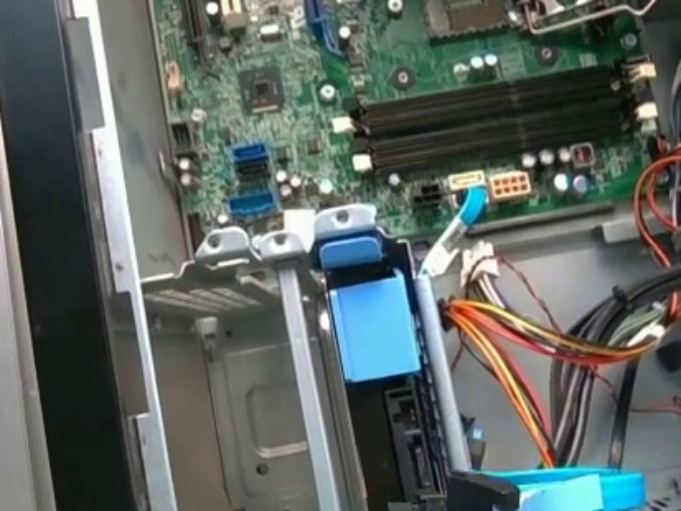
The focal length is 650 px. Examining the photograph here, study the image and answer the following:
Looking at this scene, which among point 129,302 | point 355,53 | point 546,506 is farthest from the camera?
point 355,53

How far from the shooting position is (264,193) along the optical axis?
324 mm

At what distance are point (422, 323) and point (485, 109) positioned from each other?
0.172m

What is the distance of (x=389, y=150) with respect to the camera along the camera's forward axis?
12.74 inches

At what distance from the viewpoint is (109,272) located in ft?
0.567

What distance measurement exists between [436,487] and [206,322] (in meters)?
0.187

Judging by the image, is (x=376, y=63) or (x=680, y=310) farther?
(x=376, y=63)

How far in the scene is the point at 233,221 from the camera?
0.327 m

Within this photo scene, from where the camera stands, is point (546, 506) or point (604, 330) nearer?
point (546, 506)

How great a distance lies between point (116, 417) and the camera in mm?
162

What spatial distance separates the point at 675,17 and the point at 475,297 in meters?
0.188

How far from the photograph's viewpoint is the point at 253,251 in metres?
0.185

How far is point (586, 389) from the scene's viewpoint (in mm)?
272

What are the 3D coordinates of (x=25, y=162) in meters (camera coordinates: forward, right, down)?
(0.172, -0.080, -0.024)

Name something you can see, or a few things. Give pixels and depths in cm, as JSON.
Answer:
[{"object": "disk", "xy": [396, 373], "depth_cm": 17.7}]

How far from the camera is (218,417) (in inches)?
12.98

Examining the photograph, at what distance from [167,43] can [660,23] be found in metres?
0.260

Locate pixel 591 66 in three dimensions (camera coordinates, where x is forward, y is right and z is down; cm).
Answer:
(32.6, 12.7, -9.6)
